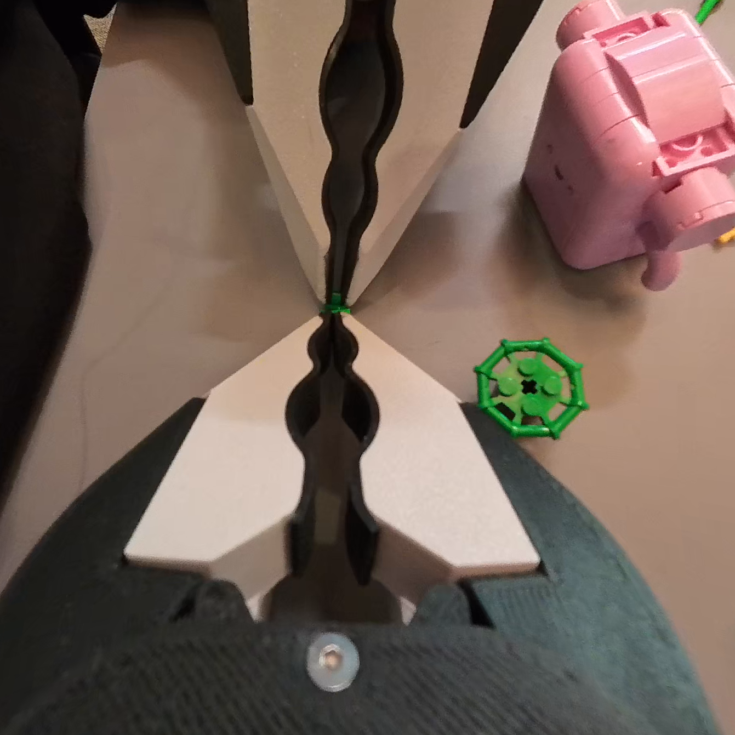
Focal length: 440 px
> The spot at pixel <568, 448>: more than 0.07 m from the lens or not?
Yep
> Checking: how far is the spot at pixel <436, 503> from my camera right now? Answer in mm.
Roughly 74 mm
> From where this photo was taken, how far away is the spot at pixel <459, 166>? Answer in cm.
Roughly 16.8 cm
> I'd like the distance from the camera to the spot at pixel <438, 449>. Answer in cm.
Roughly 8.5 cm
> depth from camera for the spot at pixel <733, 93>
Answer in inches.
Roughly 4.2 in
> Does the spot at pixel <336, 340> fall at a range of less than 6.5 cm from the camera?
Nope
